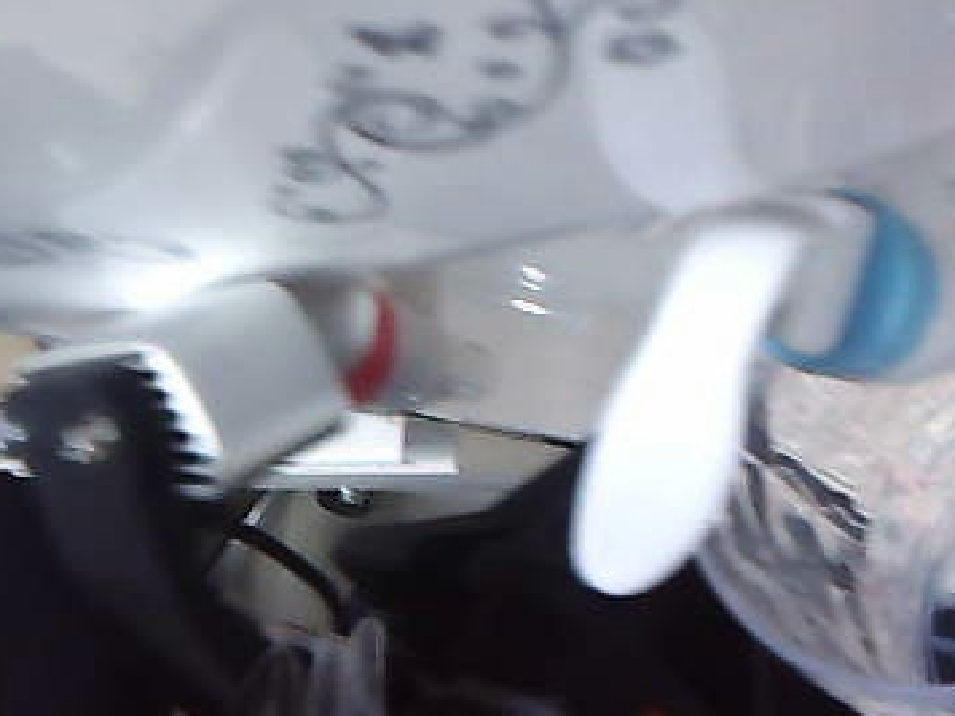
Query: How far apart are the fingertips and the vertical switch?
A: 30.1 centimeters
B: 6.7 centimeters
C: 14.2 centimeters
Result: B
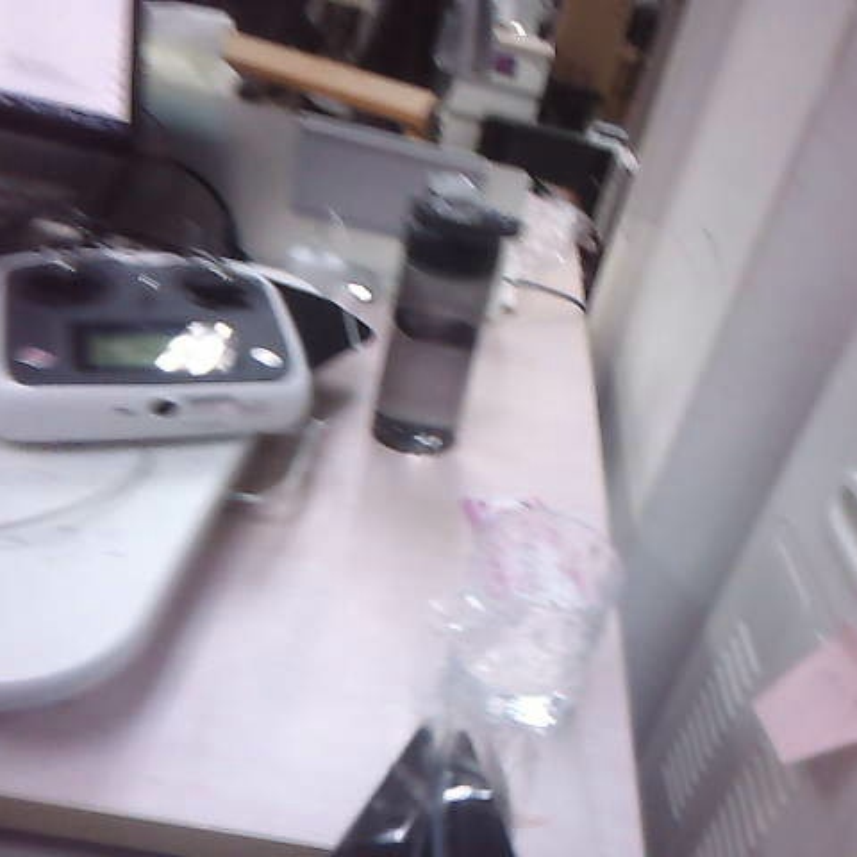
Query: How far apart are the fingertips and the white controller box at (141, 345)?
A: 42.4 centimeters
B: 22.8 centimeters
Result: A
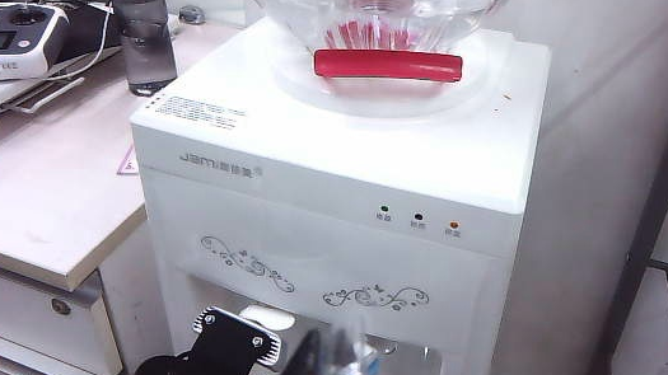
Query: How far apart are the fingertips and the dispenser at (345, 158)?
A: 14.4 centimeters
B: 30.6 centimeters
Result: B
